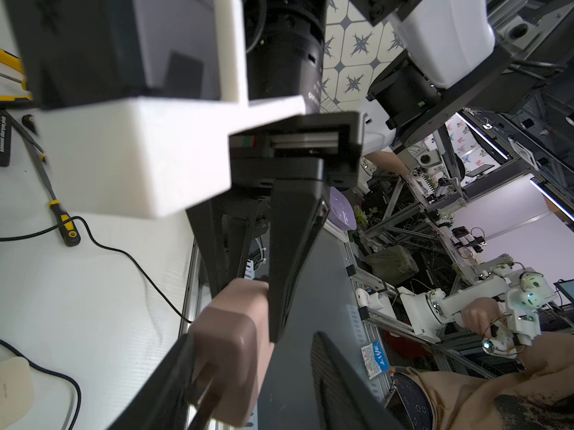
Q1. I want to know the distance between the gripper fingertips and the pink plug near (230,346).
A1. 1.2cm

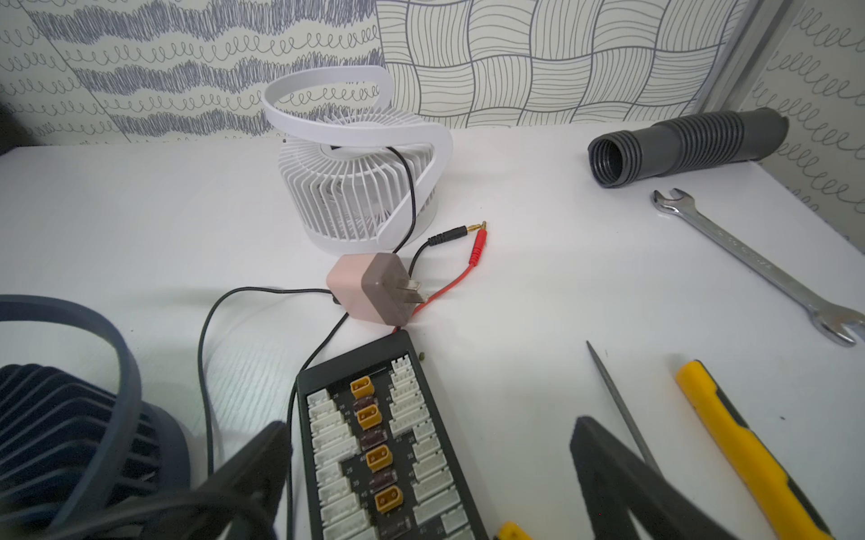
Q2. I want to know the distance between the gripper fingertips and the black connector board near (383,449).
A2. 6.6cm

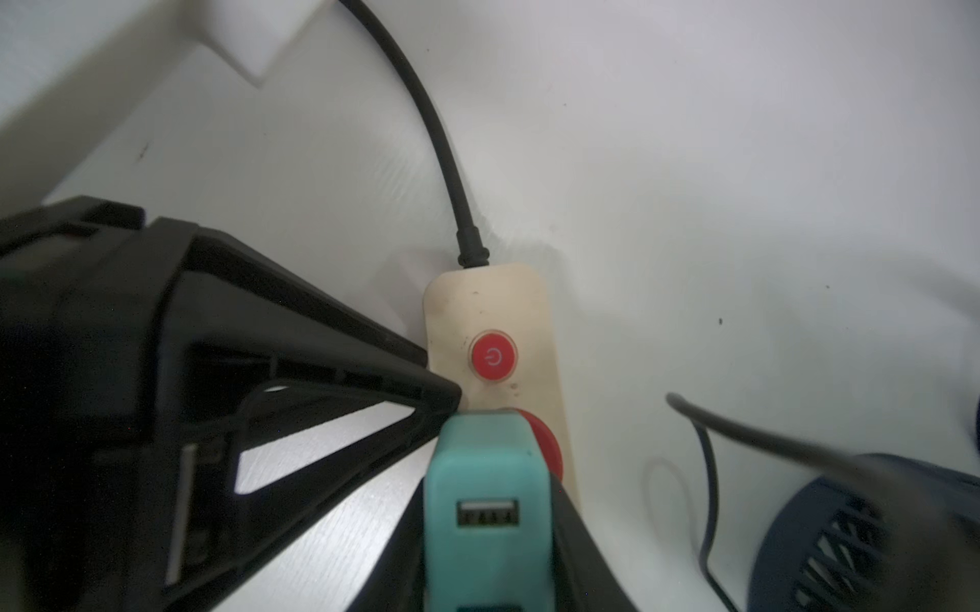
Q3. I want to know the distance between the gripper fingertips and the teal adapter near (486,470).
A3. 2.8cm

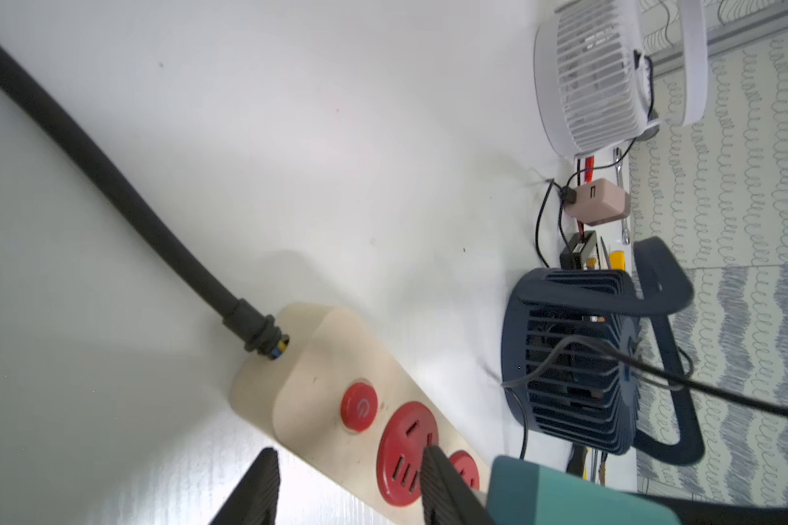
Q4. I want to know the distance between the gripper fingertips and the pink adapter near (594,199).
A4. 35.7cm

